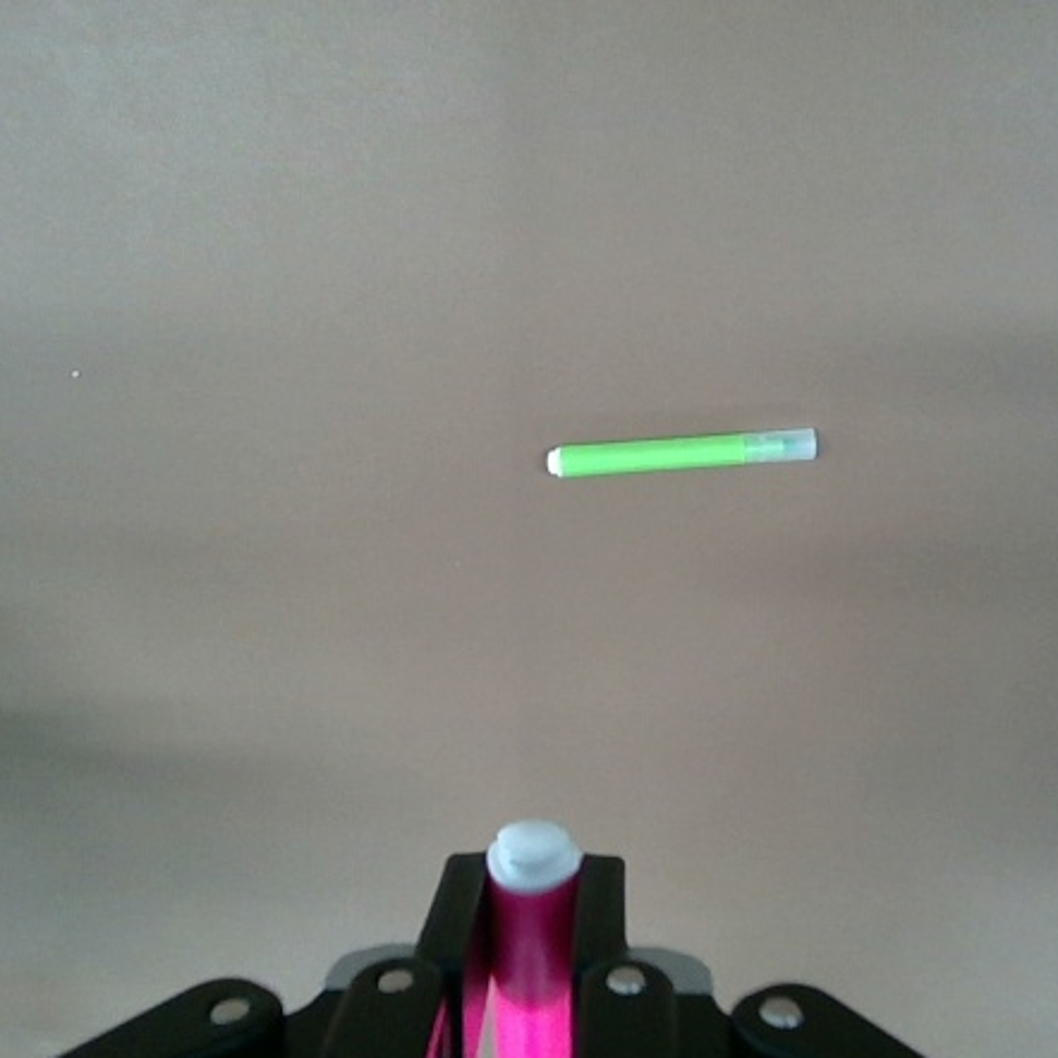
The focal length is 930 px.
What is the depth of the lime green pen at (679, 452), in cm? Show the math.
Physical size ≈ 13.4 cm
Edge pixels: (546, 462), (814, 443)
Size in pixels = √((814 - 546)² + (462 - 443)²) = 269 px
Distance from the camera = focal length × physical size / size in pixels = 930 × 13.4 / 269 = 46.3 cm
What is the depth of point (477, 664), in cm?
52.1
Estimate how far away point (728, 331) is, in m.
0.444
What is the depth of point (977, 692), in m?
0.513
